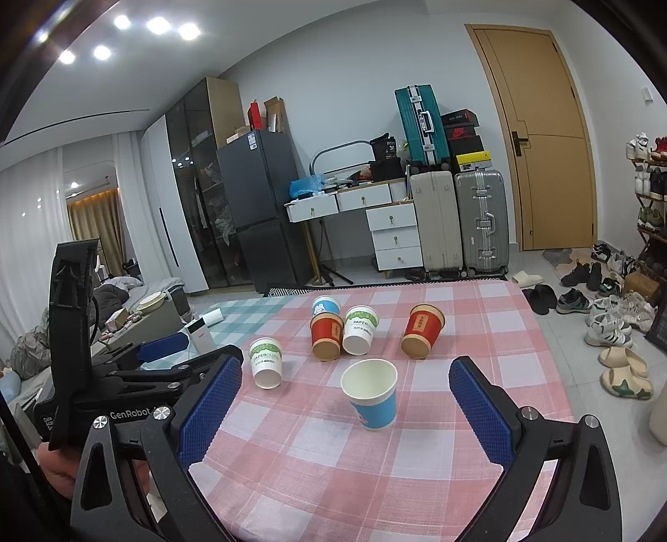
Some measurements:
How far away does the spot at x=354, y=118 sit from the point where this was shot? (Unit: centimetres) 190.9 centimetres
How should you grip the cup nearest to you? Gently, so its sides don't crumple.
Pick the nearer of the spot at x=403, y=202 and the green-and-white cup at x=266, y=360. the green-and-white cup at x=266, y=360
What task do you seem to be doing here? Picking up or sorting paper cups.
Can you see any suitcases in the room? Yes, several.
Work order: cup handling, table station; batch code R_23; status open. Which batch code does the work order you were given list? The batch code is R_23.
